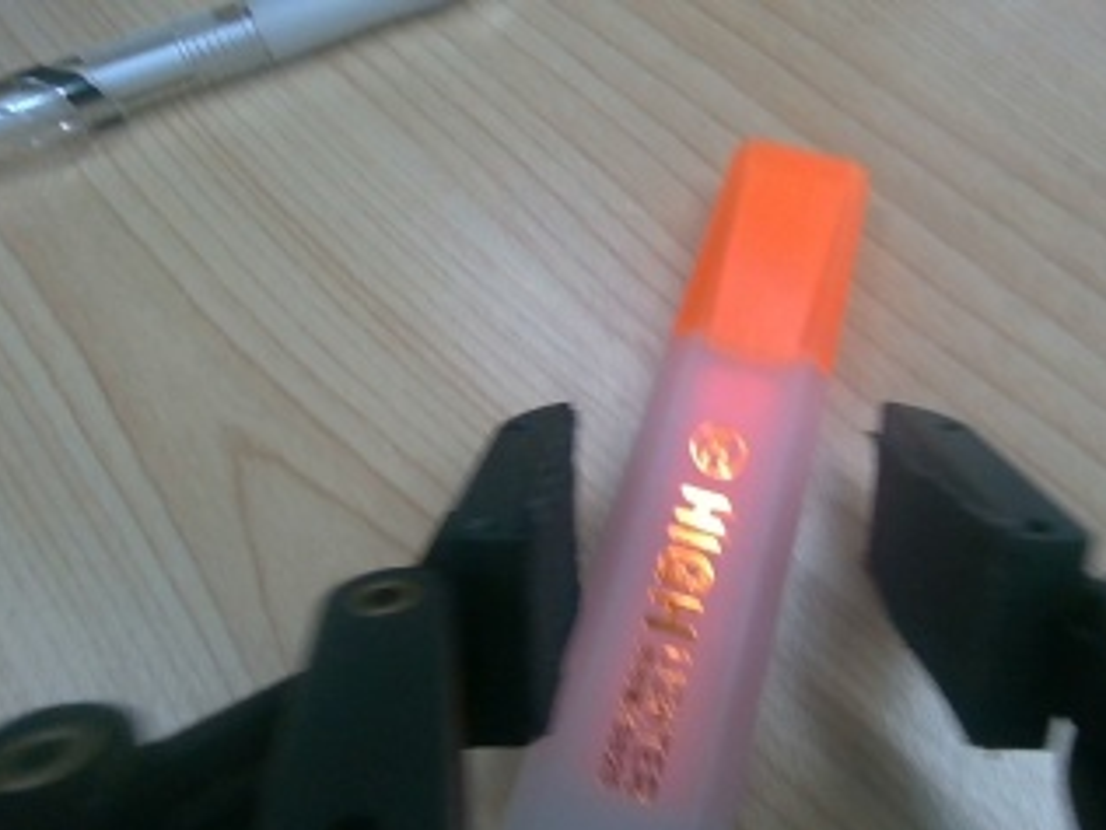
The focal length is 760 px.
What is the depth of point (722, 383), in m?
0.105
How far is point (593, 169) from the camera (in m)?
0.140
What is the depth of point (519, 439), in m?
0.085
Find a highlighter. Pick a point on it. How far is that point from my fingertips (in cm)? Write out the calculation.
Where the fingertips would meet: at (720, 464), depth: about 11.2 cm
Highlighter: at (715, 562), depth: about 9.5 cm
Ahead = object depth - fingertip depth = 9.5 - 11.2 = -1.7 cm
Right of the fingertips: about -0.2 cm
Down from the fingertips: about 1.1 cm
Total distance = sqrt(ahead^2 + right^2 + down^2) = sqrt((-1.7)^2 + (-0.2)^2 + 1.1^2) = 2.0 cm
